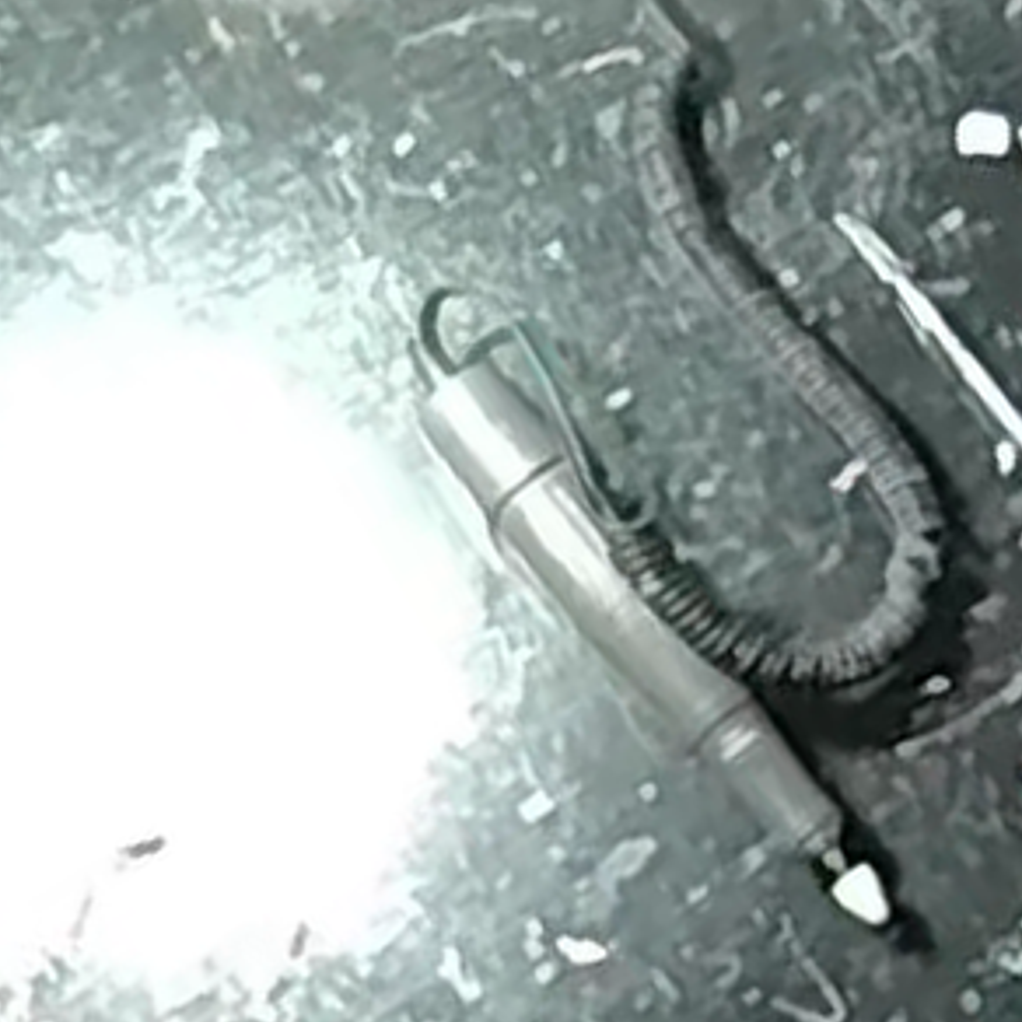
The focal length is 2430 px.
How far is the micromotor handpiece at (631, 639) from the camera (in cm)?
59.5
